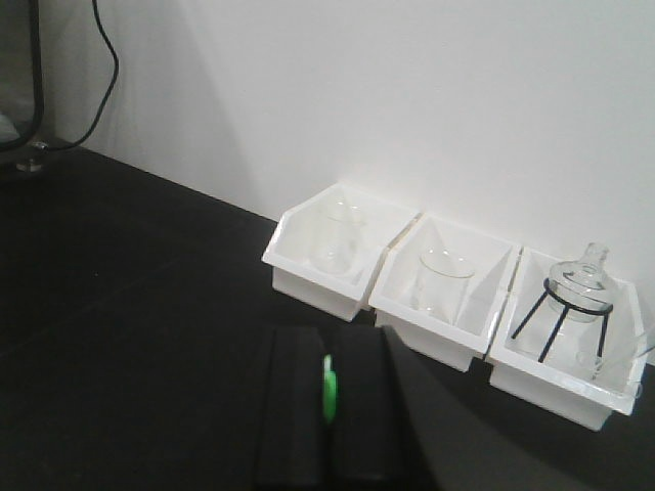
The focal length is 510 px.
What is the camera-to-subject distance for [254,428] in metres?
0.08

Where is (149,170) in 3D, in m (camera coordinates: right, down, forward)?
(-0.370, -0.121, 1.059)

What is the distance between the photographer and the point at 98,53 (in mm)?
1020

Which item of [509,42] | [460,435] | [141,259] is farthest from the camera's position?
[141,259]

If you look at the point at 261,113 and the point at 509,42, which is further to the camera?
the point at 261,113

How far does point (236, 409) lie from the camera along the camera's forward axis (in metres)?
0.09

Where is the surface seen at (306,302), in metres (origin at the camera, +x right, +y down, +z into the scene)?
(-0.030, 0.107, 0.724)

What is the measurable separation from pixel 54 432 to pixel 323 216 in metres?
0.47

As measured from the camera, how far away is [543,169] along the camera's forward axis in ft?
2.41

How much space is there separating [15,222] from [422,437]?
0.86 m

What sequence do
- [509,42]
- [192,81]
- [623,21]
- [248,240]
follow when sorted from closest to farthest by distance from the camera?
[623,21] < [509,42] < [248,240] < [192,81]

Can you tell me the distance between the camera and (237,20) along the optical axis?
0.87 metres

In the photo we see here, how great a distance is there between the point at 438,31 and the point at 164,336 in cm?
56.4

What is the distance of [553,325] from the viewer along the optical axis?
679 mm

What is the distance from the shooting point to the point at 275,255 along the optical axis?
0.70 m

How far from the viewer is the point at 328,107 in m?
0.85

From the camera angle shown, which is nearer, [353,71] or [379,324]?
[379,324]

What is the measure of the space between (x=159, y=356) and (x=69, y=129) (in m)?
0.75

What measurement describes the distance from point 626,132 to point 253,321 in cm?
55.6

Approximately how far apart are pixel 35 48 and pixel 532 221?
0.87 m

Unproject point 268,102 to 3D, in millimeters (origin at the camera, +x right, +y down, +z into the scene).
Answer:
(-103, -222, 892)

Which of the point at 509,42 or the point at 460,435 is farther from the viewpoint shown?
the point at 509,42

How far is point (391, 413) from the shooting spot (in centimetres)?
9.0
